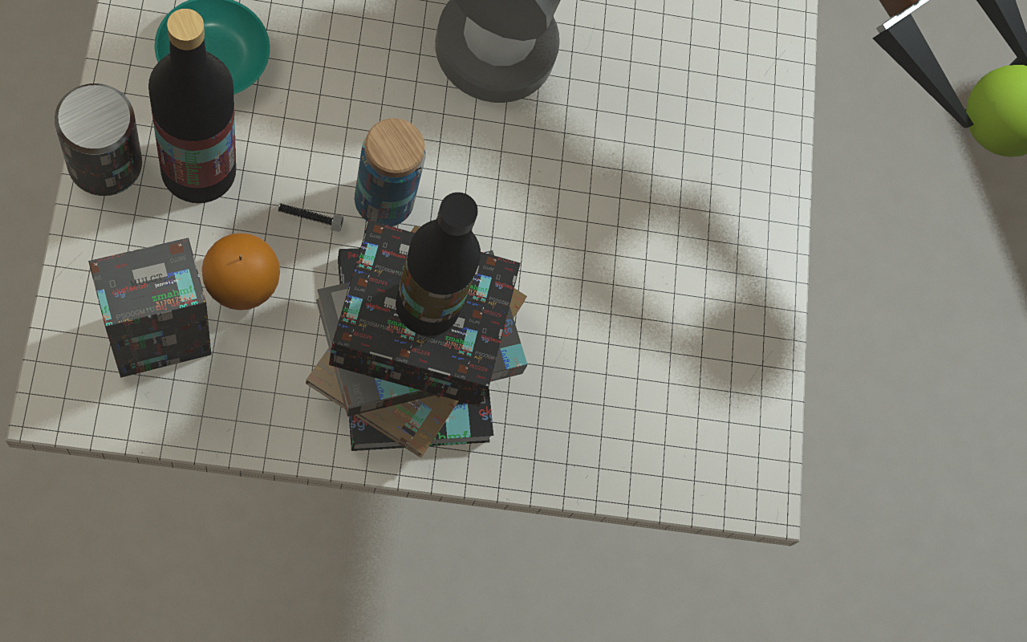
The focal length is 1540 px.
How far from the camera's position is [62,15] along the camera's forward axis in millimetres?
2548

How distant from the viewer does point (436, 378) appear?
1.411 metres

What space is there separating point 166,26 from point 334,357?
42.6 centimetres

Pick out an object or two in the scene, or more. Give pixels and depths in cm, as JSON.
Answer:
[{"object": "bolt", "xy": [314, 217], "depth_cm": 156.5}, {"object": "jar", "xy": [389, 172], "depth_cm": 145.5}]

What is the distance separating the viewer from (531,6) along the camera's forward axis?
1.463 metres

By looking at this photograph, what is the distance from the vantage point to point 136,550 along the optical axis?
2.298 m

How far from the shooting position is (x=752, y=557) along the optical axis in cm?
244.4

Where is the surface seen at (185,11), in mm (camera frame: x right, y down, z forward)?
(-276, -260, 1295)

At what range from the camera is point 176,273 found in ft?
4.489

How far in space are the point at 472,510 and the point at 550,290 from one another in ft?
2.866

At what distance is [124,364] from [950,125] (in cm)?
177.2

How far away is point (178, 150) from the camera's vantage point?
144.5cm

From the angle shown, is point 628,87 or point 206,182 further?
point 628,87

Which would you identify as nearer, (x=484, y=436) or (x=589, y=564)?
(x=484, y=436)

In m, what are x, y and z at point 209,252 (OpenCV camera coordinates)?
(-0.296, -0.067, 1.494)

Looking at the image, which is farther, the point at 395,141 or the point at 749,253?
the point at 749,253

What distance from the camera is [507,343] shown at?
4.881 ft

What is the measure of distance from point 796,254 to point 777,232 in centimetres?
3.1
